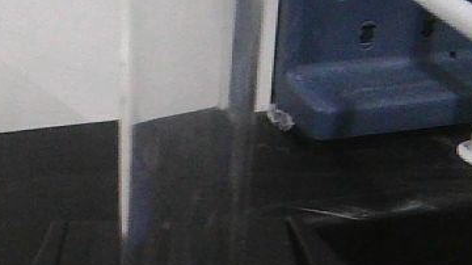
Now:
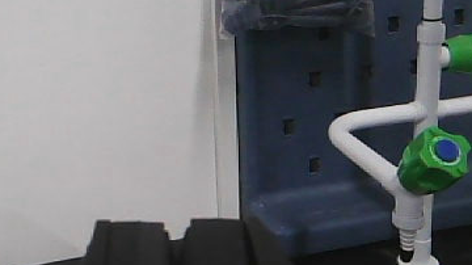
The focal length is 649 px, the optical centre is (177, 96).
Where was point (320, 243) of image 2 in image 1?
[369, 124]
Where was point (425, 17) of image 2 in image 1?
out of view
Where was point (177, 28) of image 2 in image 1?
out of view
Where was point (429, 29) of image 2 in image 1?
out of view
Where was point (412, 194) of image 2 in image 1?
out of view
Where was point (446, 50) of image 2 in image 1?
out of view
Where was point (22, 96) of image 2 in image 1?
out of view
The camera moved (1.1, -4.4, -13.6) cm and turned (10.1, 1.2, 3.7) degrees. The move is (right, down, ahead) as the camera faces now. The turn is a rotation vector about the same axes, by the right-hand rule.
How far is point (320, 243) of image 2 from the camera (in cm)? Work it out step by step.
Same point in image 1: (369, 124)
Lens distortion: small
With the camera's turn undone = (369, 124) rotated by (-10.1, -1.2, -3.7) degrees = (363, 228)
Disparity in x = 363 - 320 = 43 px
Pixels from centre = 363 - 177 = 186 px
Depth = (focal length × move right - pixels from centre × move ahead) / disparity = (649 × 1.1 - 186 × (-13.6)) / 43 = (713.9 - (-2529.6)) / 43 = 3243.5 / 43 = 75.4 cm
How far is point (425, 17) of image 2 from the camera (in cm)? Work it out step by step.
Same point in image 1: out of view, so can't triangulate
Depth by eye ≈ 65.7 cm
